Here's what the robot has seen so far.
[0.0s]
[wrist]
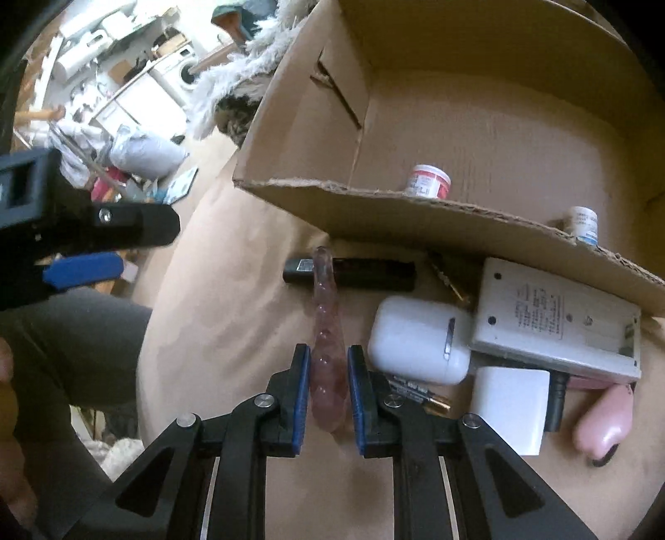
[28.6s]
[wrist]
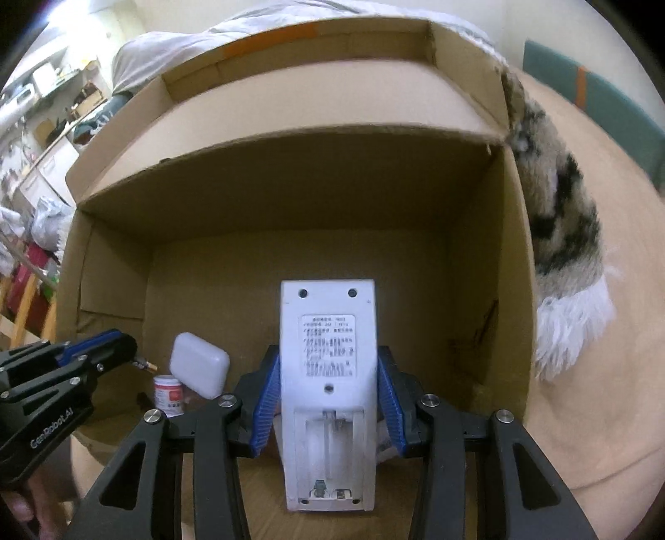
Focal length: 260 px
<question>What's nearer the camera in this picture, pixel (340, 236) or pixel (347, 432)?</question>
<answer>pixel (347, 432)</answer>
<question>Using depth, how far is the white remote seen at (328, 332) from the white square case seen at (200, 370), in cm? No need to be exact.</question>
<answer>12</answer>
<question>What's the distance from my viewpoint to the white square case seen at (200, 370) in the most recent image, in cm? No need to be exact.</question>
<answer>17</answer>
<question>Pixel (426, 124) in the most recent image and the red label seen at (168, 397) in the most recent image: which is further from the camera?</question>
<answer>red label seen at (168, 397) in the most recent image</answer>
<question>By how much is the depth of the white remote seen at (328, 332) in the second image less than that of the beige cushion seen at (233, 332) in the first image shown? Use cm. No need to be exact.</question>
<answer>6</answer>
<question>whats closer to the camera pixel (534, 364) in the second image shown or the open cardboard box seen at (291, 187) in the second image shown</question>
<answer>pixel (534, 364) in the second image shown</answer>
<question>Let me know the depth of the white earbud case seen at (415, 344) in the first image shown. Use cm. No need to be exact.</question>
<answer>12</answer>
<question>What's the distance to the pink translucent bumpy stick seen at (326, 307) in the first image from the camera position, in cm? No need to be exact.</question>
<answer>13</answer>
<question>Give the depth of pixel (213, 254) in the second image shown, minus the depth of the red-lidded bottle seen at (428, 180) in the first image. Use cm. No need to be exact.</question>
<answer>7</answer>
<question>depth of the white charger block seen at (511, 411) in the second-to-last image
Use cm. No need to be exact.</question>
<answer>8</answer>
